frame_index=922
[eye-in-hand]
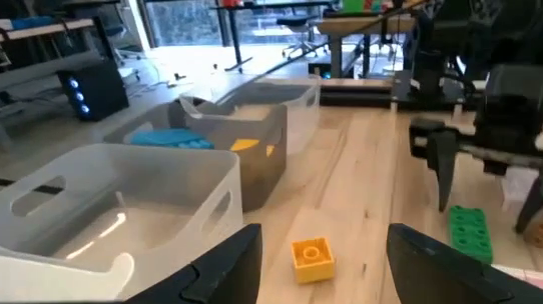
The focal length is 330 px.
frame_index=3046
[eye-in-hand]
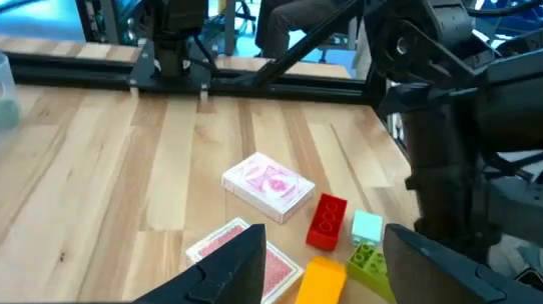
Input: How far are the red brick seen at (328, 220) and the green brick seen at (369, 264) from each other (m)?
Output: 0.064
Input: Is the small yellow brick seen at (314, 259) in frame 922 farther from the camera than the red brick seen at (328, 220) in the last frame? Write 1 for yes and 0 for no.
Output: 0
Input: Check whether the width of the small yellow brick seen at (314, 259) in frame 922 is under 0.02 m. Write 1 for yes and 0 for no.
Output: 0
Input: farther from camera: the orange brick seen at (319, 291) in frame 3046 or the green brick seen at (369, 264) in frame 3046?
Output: green brick
